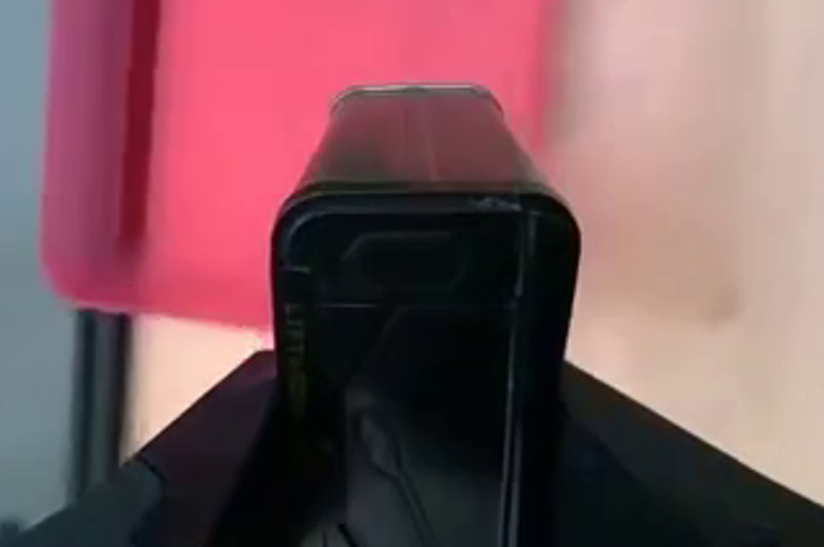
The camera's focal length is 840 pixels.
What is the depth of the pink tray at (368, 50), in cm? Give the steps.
Actual size ≈ 19.2 cm
Endpoints: (53, 34), (546, 60)
Size in the image = sqrt((546 - 53)^2 + (60 - 34)^2) = 494 px
Distance = focal length * actual size / size in the image = 840 * 19.2 / 494 = 32.6 cm
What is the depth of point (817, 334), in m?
0.30
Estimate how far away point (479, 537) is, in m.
0.09
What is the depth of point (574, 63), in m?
0.32
